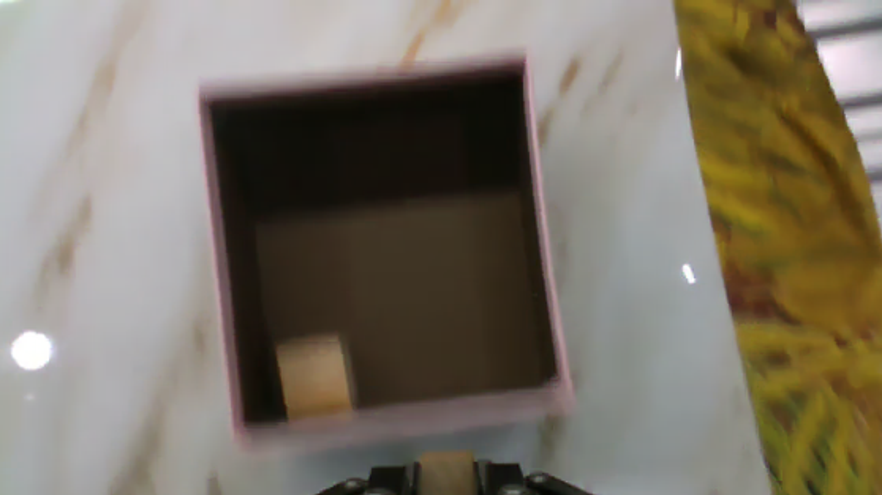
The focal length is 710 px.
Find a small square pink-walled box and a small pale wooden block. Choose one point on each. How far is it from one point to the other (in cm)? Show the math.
Small square pink-walled box: at (381, 234), depth ≈ 37.0 cm
Small pale wooden block: at (312, 356), depth ≈ 34.1 cm
Gap in the image plane ≈ 6.7 cm
Depth gap = 37.0 - 34.1 = 2.9 cm
Straight-line distance = sqrt(gap in the image plane^2 + depth gap^2) = sqrt(6.7^2 + 2.9^2) = 7.3 cm
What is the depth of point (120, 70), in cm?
37.4
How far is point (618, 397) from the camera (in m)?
0.369
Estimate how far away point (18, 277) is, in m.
0.367
